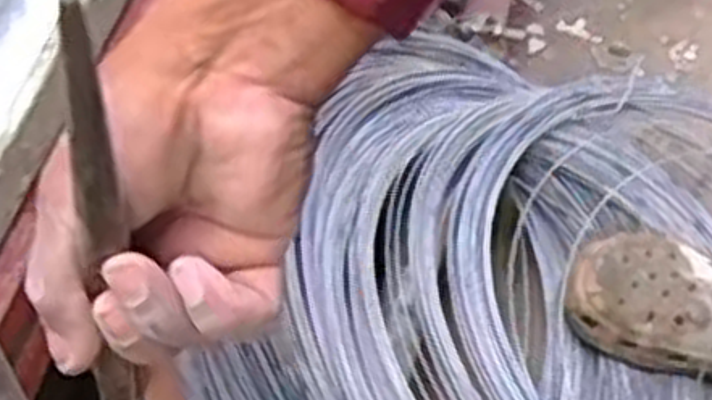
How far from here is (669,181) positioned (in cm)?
115.3

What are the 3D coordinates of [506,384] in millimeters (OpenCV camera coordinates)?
(126, 156, 978)

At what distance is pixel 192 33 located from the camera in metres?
0.381

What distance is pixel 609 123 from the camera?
44.39 inches

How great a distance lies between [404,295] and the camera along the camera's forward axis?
98.7 centimetres

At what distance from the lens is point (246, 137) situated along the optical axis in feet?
1.265

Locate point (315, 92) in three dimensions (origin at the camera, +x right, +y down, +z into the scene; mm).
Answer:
(-14, -36, 394)

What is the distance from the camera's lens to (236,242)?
0.412m

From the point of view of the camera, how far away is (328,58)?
0.391m

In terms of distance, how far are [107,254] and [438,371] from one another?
0.620 m

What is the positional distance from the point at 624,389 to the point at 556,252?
0.478 ft

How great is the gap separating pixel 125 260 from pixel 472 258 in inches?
25.57

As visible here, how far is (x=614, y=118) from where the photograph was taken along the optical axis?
112.9cm

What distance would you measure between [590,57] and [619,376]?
1.368 feet

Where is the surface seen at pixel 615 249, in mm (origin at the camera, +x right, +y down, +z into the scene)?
(240, 46, 1084)

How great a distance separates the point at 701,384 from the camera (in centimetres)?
106.7

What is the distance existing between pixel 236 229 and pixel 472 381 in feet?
1.954
